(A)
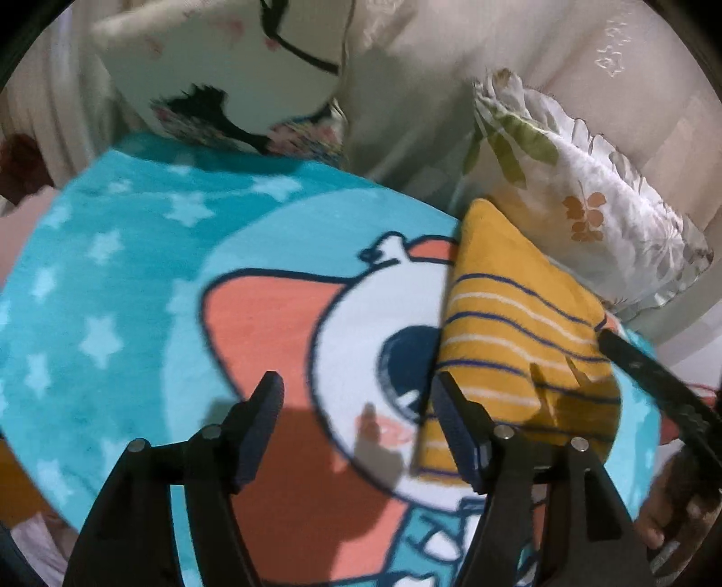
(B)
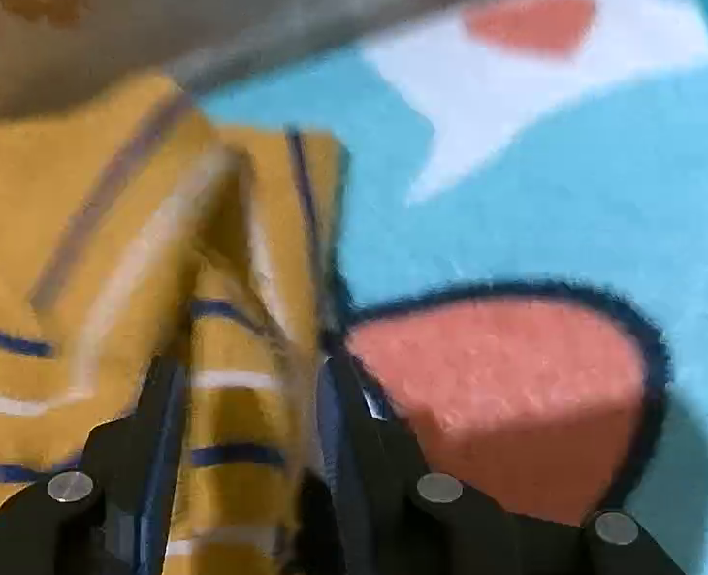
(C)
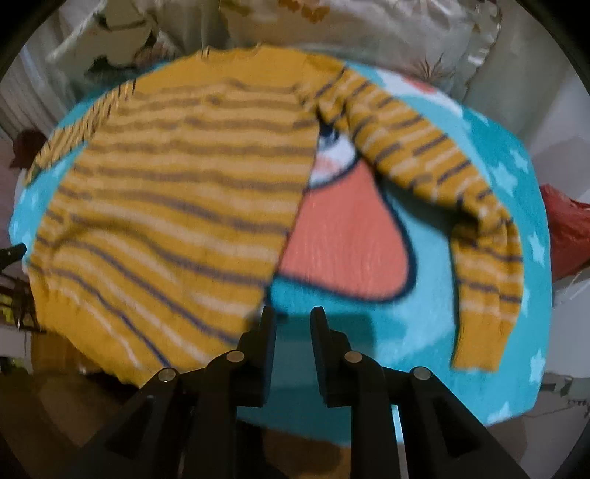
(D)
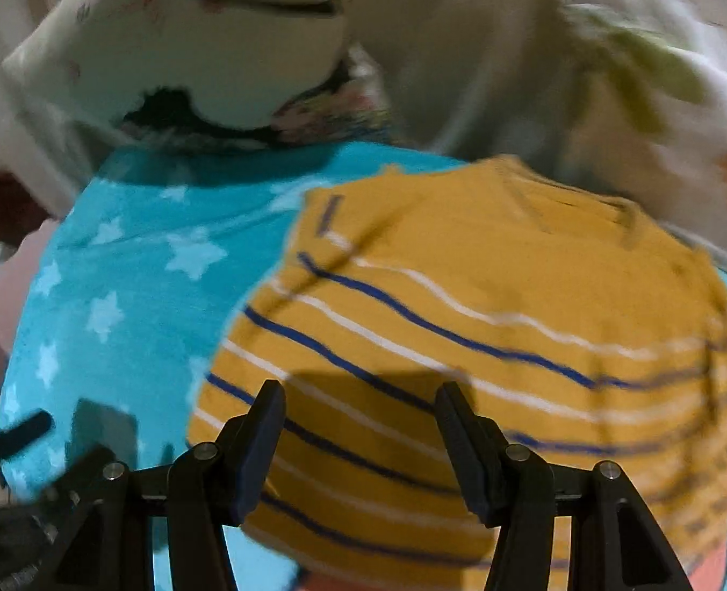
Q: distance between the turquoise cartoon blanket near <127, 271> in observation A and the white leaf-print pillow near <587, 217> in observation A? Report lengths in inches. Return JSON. {"estimate_in": 20.4}
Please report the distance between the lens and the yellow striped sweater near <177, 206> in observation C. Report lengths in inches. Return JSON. {"estimate_in": 8.0}
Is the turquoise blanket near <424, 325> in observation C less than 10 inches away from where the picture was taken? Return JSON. {"estimate": true}
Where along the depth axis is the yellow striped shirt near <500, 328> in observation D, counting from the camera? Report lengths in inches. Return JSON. {"estimate_in": 6.4}
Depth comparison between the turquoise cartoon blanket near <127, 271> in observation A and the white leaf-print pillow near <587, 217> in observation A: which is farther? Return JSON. {"estimate": "white leaf-print pillow"}
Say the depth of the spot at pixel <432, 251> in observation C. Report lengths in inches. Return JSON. {"estimate_in": 7.4}
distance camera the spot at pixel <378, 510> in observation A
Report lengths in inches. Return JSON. {"estimate_in": 6.6}
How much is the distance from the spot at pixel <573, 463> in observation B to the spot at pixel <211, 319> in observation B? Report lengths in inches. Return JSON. {"estimate_in": 4.8}
